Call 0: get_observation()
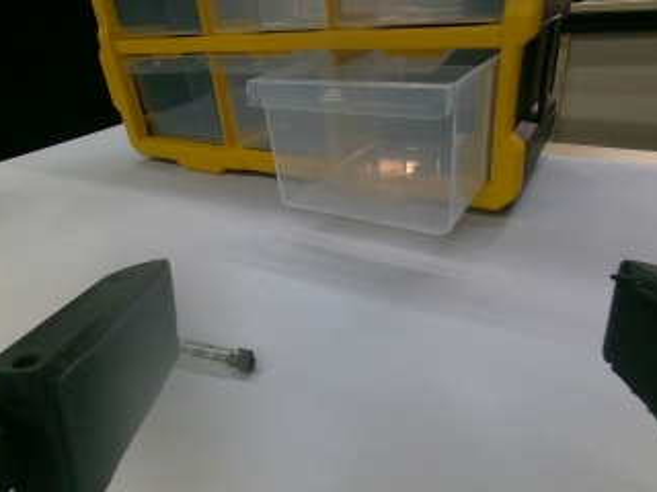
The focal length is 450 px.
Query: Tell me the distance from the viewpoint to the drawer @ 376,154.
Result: 23.5 cm
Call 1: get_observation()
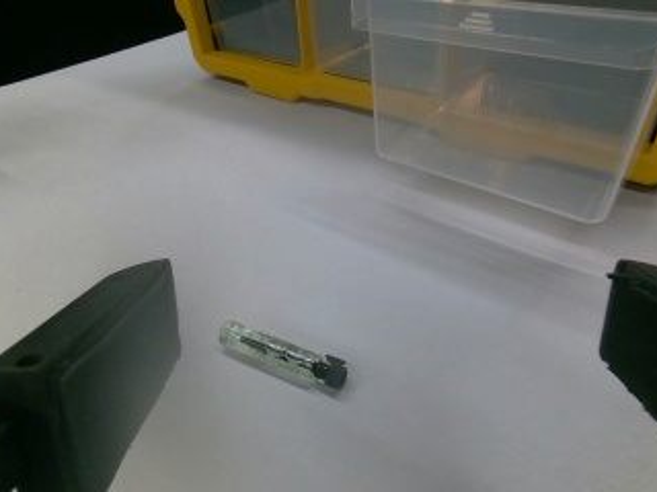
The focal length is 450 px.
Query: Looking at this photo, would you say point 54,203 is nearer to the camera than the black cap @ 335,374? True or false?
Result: false
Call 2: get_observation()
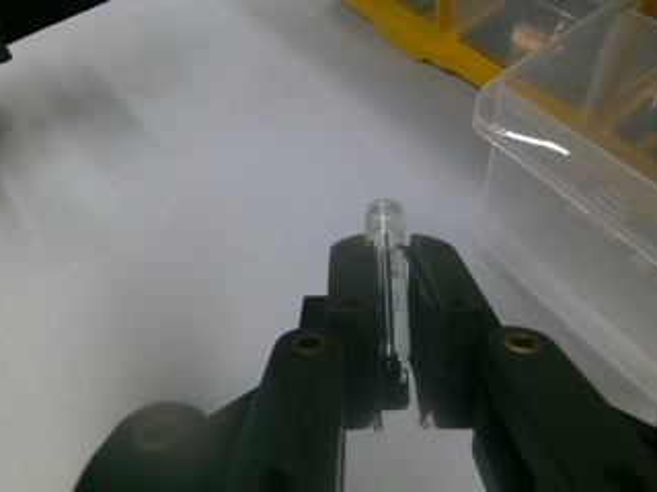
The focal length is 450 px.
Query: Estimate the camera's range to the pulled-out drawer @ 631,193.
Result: 12.1 cm
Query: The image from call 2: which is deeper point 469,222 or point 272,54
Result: point 272,54
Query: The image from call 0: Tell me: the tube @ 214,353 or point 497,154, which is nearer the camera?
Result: the tube @ 214,353
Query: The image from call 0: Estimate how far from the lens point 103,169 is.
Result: 47.2 cm
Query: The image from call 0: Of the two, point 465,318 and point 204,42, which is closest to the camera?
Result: point 465,318
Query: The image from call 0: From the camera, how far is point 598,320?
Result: 20.3 cm
